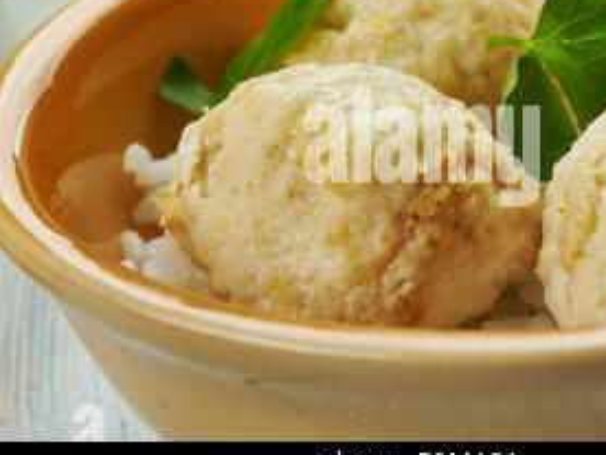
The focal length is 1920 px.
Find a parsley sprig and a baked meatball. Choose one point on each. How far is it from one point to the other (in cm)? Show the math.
Parsley sprig: pixel (587, 58), depth ≈ 27.4 cm
Baked meatball: pixel (345, 214), depth ≈ 24.2 cm
Offset across the image ≈ 4.0 cm
Depth offset = 27.4 − 24.2 = 3.2 cm
Total distance = √(offset across the image² + depth offset²) = √(4.0² + 3.2²) = 5.1 cm
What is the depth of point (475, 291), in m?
0.249
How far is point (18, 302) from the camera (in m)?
0.329
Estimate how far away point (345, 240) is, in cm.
24.2
